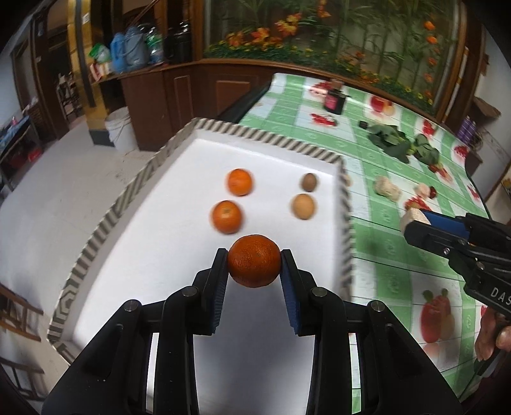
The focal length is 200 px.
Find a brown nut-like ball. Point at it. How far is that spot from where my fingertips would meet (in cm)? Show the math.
Where the fingertips would meet: pixel (252, 260), depth ≈ 13.1 cm
Brown nut-like ball: pixel (302, 205), depth ≈ 20.3 cm
Ahead = object depth - fingertip depth = 20.3 - 13.1 = 7.2 cm
Right of the fingertips ≈ 5.2 cm
Down from the fingertips ≈ -3.8 cm
Straight-line distance = √(ahead² + right² + down²) = √(7.2² + 5.2² + (-3.8)²) = 9.7 cm
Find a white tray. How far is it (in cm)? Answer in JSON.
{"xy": [254, 366], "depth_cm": 11.9}
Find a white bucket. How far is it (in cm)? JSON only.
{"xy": [118, 123], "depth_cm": 127.9}
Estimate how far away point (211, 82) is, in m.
1.139
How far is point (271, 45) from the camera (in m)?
0.917
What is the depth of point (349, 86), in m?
0.950
